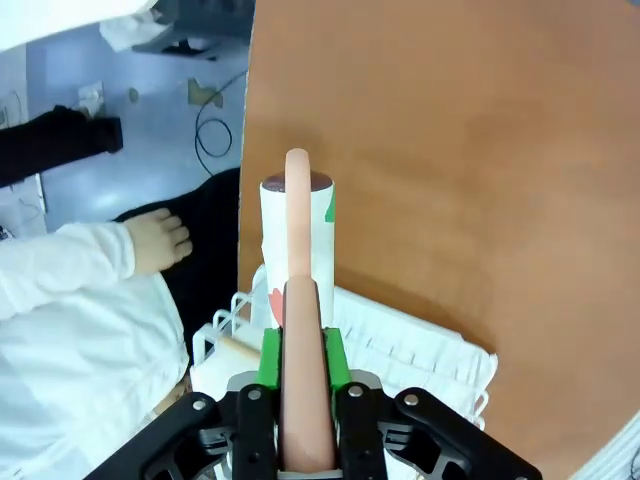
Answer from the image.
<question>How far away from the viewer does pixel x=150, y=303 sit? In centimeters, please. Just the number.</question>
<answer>51.3</answer>
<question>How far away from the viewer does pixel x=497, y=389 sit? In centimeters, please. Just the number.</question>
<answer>39.0</answer>
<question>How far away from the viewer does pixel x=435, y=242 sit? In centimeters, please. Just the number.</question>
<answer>35.0</answer>
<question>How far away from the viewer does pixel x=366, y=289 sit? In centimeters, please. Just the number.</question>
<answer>41.3</answer>
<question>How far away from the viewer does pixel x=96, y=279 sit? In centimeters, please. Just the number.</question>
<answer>43.0</answer>
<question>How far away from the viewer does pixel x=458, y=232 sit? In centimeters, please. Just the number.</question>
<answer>33.4</answer>
